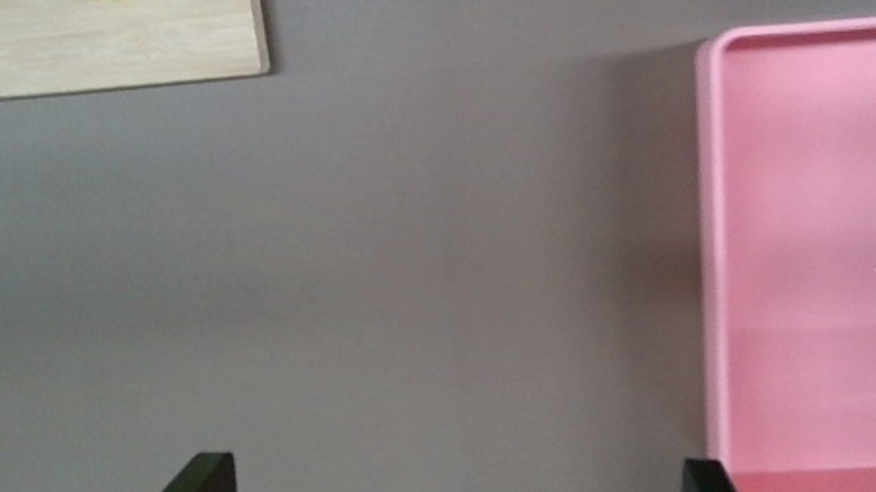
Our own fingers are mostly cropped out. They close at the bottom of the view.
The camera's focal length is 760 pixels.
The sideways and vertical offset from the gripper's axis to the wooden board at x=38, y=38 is 28.4cm left and 12.3cm up.
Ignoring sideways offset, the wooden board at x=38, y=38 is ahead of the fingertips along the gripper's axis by 32.3cm.
